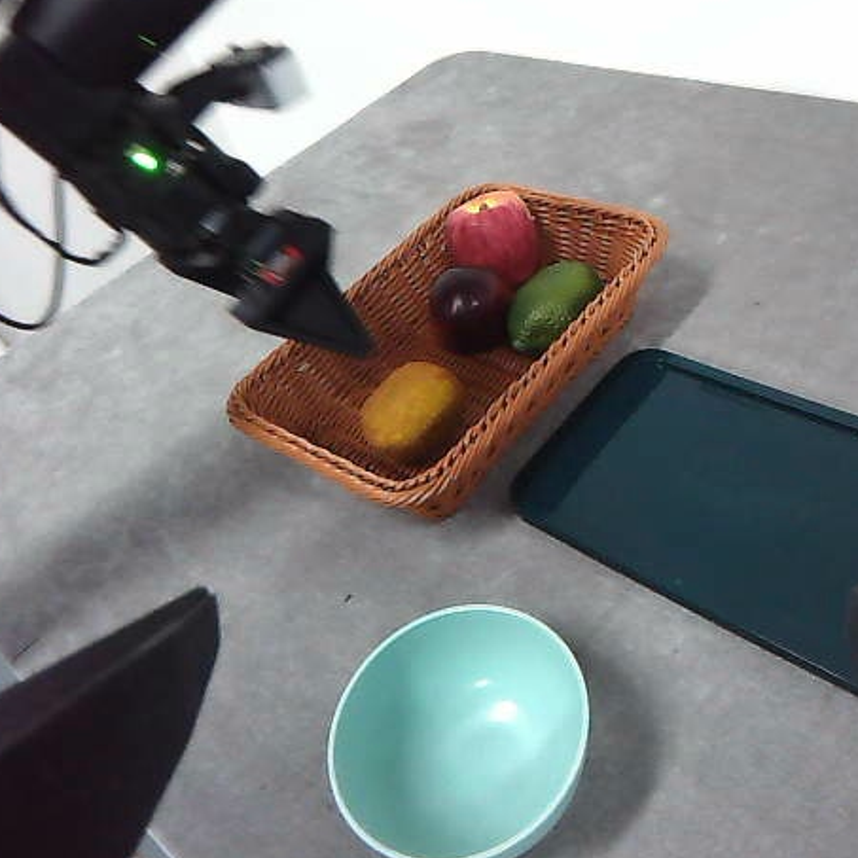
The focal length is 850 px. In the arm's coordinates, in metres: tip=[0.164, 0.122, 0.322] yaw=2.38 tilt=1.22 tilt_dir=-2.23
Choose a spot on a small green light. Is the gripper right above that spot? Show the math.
Small green light: at (144, 158)
Going straight down, the gripper lands: below the picture
Error right in the picture ≈ -0.196 m
Error up in the picture ≈ 0.301 m
Picture right, in the arm's axes = (cos(yaw), sin(yaw)) = (cos(2.38), sin(2.38)) = (-0.724, 0.690)
Picture up, in the arm's axes = (-sin(yaw), cos(yaw)) = (-0.690, -0.724)
Move = error right × picture right + error up × picture up = -0.196 × (-0.724, 0.690) + 0.301 × (-0.690, -0.724) = (-0.066, -0.353) m
New position = tip + move = (0.164, 0.122) + (-0.066, -0.353) = (0.098, -0.231) m
Distance to move = √((-0.066)² + (-0.353)²) = 0.359 m
Lined up (within 0.02 m)? 0.359 ≥ 0.02, so no
